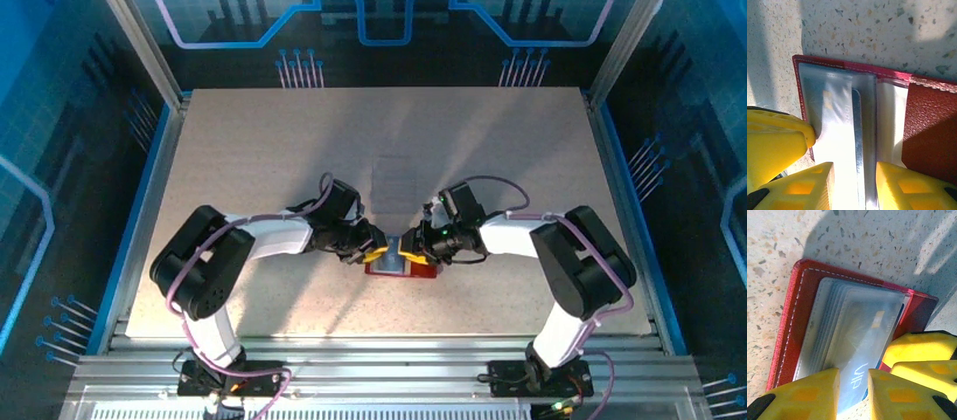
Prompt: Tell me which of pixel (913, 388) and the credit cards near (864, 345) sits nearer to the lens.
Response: pixel (913, 388)

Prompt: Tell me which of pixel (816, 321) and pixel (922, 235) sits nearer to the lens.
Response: pixel (816, 321)

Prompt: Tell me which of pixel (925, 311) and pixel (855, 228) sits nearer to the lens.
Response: pixel (855, 228)

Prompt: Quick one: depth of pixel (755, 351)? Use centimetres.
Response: approximately 7.1cm

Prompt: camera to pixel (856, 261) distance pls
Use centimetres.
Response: approximately 8.6cm

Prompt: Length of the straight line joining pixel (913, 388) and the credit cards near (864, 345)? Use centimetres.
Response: approximately 4.0cm

